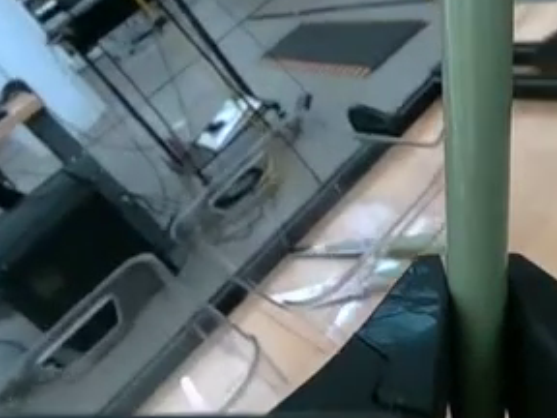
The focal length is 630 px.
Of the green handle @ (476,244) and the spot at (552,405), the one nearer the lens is the spot at (552,405).
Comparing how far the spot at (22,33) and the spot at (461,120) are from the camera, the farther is the spot at (22,33).
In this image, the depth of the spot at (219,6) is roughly 5.306 m.
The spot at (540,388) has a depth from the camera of 0.071 m.
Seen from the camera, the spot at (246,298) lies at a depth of 0.638 m.
